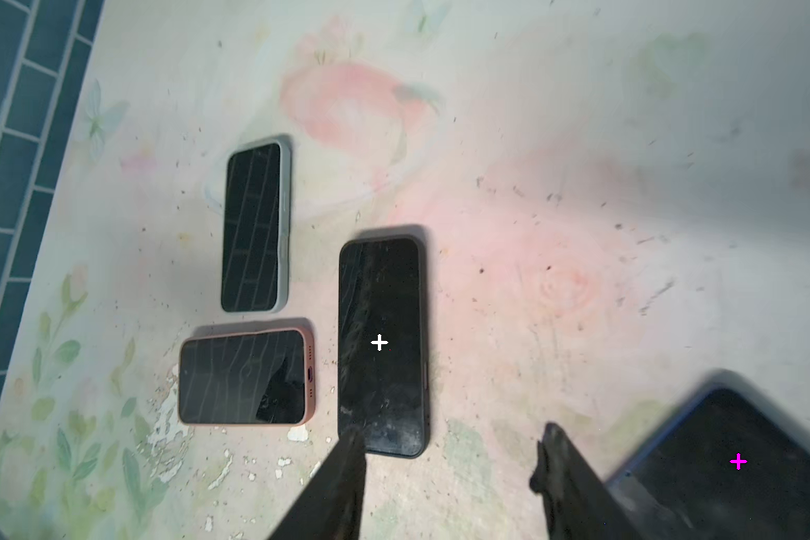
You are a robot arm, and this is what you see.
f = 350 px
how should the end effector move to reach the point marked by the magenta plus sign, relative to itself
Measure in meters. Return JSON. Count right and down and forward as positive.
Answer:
{"right_m": 0.159, "down_m": 0.095, "forward_m": 0.056}
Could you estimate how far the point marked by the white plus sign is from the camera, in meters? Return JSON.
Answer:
{"result_m": 0.270}
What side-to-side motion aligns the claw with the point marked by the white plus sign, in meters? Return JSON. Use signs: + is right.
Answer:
{"right_m": -0.048}
